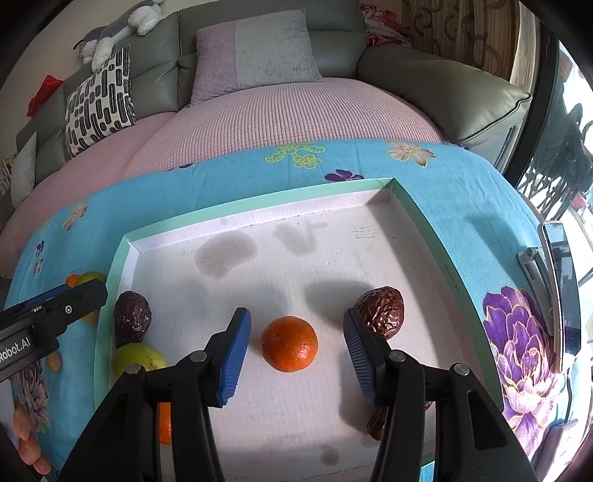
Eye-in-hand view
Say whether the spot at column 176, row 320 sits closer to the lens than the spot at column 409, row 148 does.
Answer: Yes.
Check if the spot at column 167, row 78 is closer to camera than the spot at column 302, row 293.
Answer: No.
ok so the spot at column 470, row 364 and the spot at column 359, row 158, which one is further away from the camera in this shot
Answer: The spot at column 359, row 158.
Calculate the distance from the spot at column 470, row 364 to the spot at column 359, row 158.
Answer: Approximately 271 mm.
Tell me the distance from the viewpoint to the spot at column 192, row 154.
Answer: Approximately 352 mm.
